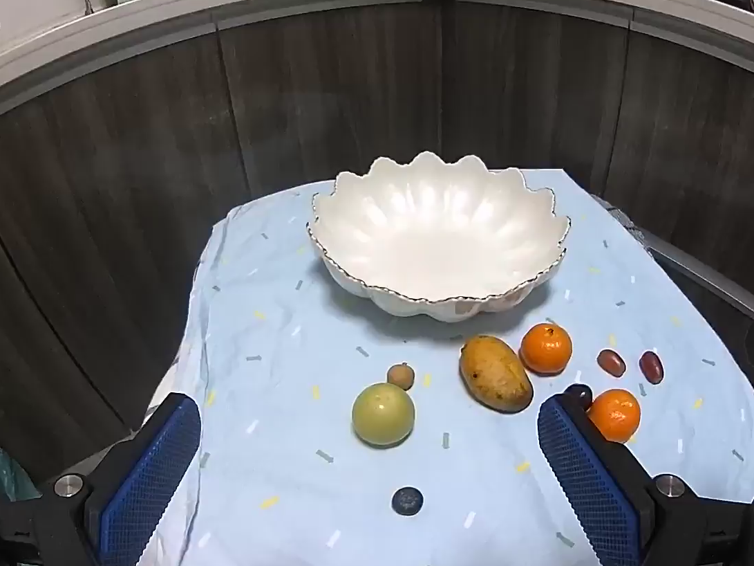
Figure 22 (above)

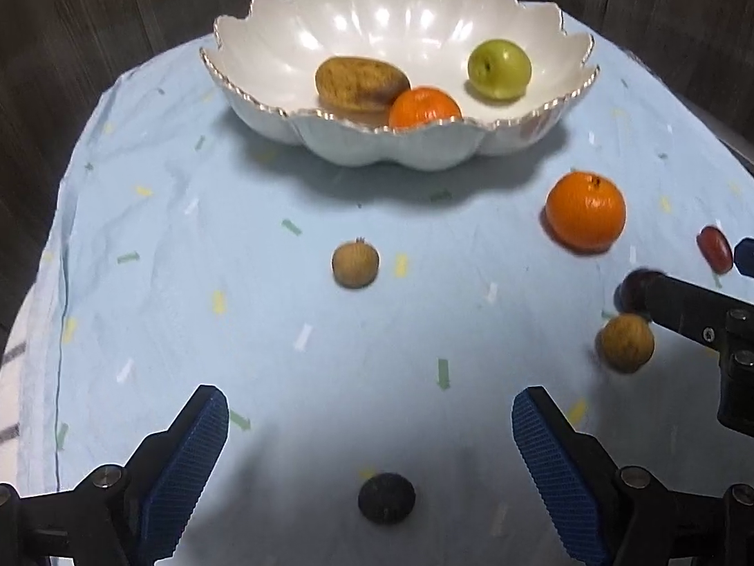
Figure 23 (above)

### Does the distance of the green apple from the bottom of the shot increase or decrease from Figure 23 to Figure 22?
Decrease.

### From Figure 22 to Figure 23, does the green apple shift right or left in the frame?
Right.

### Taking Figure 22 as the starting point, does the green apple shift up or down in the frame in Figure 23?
Up.

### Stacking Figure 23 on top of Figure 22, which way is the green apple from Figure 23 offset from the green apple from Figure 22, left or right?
Right.

